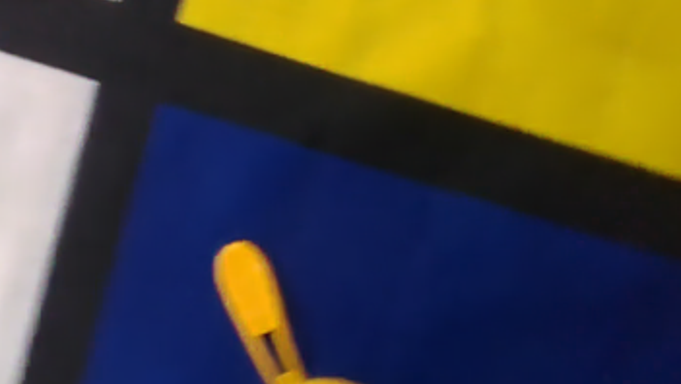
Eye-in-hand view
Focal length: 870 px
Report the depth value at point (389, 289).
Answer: Point (389, 289) sits about 297 millimetres away.
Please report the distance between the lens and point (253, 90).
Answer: 296 millimetres, roughly.
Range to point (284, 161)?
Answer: Depth: 296 millimetres.
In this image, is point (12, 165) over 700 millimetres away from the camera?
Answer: No.
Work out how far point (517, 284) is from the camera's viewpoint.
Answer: Its depth is about 298 millimetres.
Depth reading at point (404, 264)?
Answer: 297 millimetres from the camera.
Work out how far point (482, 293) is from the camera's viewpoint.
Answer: It's roughly 298 millimetres from the lens.
